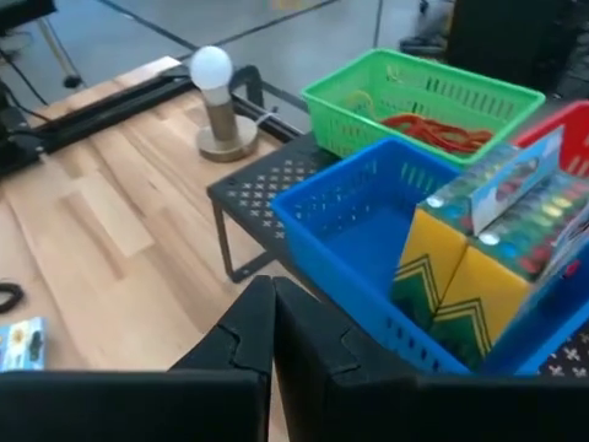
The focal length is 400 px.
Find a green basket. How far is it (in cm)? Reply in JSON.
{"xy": [392, 84], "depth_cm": 38.1}
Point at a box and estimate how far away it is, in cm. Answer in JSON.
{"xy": [4, 349], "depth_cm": 39.1}
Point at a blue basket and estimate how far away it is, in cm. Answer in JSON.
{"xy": [345, 210], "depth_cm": 28.4}
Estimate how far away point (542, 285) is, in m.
0.160
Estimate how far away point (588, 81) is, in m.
1.982
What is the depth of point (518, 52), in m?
1.864
